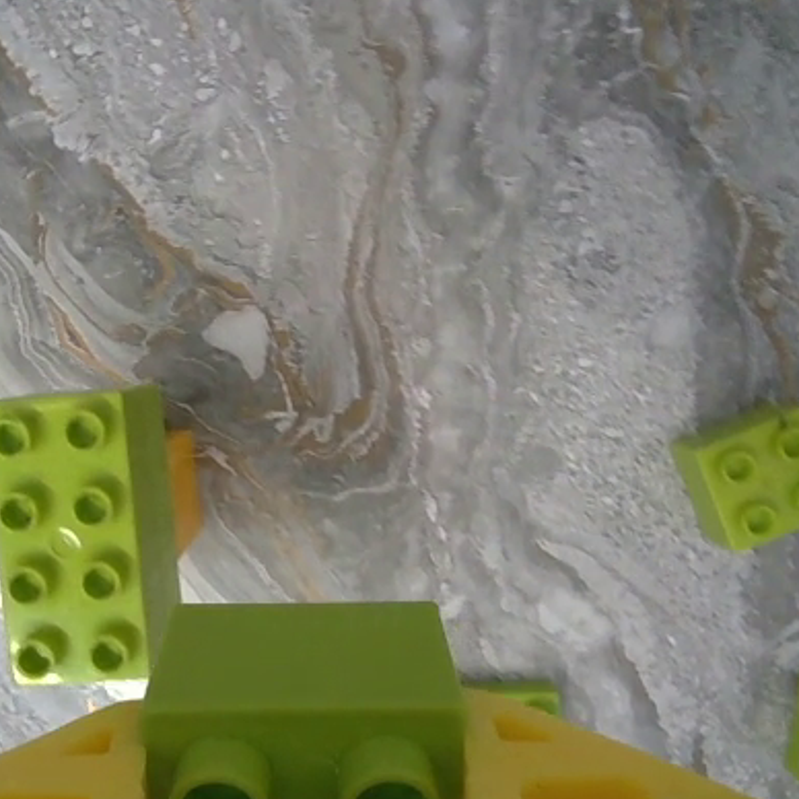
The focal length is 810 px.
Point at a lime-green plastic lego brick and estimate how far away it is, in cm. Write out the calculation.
Position in the image: (301, 727)
Opposite edges: (149, 766), (462, 766)
Size in the image = 462 - 149 = 313 px
Actual size ≈ 2.9 cm
Distance = focal length × actual size / size in the image = 810 × 2.9 / 313 = 7.5 cm
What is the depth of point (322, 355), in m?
0.242
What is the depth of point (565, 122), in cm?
23.1
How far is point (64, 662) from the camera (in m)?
0.173
